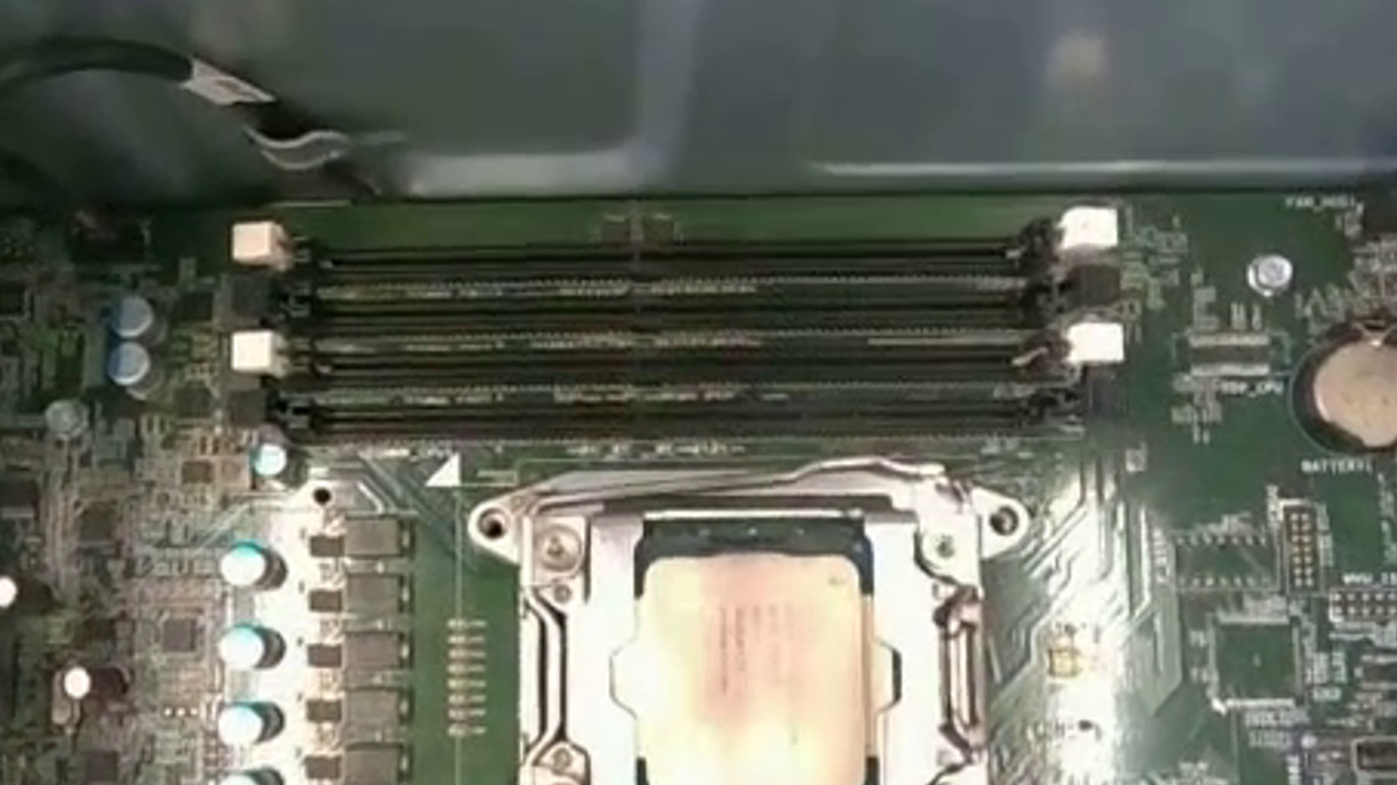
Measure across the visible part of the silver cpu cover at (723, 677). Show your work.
Real size ≈ 8.2 cm
Opposite edges: (523, 684), (984, 670)
Apparent size = √((984 - 523)² + (684 - 670)²) = 461 px
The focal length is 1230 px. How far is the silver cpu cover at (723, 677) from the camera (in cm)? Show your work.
Depth = focal length × real size / apparent size = 1230 × 8.2 / 461 = 21.9 cm
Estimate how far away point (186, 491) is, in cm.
23.0
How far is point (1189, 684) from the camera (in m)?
0.221
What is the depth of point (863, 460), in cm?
22.3
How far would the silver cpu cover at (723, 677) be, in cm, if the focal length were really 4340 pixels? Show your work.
Depth = focal length × real size / apparent size = 4340 × 8.2 / 461 = 77.2 cm
